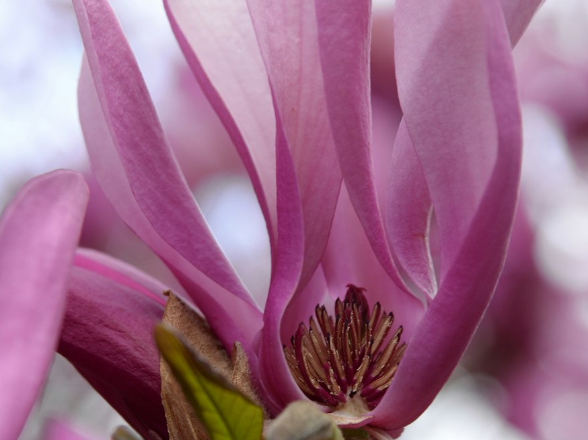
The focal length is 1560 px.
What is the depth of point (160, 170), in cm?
23.1
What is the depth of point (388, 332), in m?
0.24
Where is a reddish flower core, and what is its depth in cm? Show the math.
Location: (346, 353)
Edges: (302, 391), (391, 313)
Apparent size = sqrt((391 - 302)**2 + (391 - 313)**2) = 118 px
Real size ~ 1.8 cm
Distance = focal length * real size / apparent size = 1560 * 1.8 / 118 = 23.8 cm
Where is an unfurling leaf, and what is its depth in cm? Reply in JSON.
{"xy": [220, 412], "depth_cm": 20.9}
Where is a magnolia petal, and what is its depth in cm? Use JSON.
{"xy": [454, 125], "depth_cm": 22.0}
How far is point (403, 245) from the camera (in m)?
0.24
